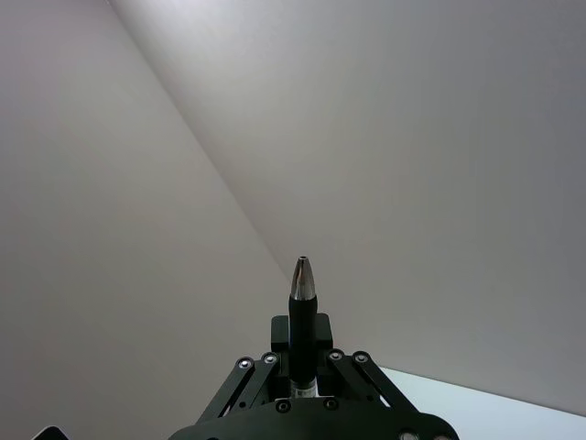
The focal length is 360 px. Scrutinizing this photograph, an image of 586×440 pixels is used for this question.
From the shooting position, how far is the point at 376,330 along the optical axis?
0.71 m

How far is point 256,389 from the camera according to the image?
13.2cm

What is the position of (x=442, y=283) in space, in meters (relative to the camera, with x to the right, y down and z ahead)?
(0.201, 0.084, 0.477)

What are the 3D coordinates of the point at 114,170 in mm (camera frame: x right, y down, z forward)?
(-348, -99, 709)

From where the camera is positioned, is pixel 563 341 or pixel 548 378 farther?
pixel 548 378

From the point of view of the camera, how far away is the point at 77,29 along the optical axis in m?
0.70

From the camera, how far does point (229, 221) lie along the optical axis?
819 mm

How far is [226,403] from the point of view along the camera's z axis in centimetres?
12.6

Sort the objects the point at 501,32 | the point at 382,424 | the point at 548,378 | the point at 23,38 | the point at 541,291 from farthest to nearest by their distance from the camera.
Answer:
the point at 23,38 → the point at 548,378 → the point at 541,291 → the point at 501,32 → the point at 382,424

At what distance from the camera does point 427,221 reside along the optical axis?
1.429 feet

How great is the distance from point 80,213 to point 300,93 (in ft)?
1.56

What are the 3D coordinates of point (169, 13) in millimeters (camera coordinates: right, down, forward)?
(-208, -355, 613)

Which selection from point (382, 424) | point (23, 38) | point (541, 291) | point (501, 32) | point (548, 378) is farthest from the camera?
point (23, 38)

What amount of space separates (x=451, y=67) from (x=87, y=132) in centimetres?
65.7

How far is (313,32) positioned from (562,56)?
9.62 inches

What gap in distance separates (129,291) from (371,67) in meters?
0.59

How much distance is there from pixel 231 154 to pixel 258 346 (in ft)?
1.41

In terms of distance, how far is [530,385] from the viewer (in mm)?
455

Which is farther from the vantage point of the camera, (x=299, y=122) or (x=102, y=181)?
(x=102, y=181)

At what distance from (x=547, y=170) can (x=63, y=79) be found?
2.576 feet

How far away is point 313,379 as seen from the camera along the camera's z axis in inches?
6.03

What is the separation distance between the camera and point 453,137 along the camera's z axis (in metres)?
0.34

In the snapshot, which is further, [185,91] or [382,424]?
[185,91]
